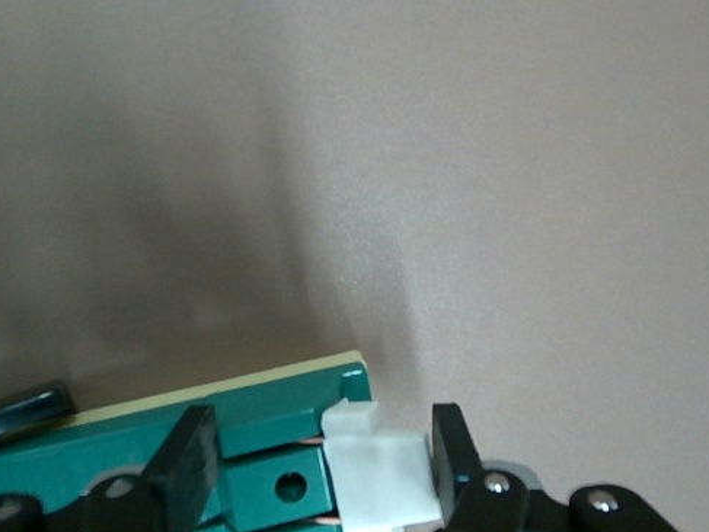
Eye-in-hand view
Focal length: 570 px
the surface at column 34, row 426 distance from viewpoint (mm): 189
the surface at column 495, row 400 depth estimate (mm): 217
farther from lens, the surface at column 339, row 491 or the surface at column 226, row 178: surface at column 226, row 178
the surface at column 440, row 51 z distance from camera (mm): 202
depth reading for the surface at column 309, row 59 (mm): 196
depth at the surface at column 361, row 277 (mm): 205
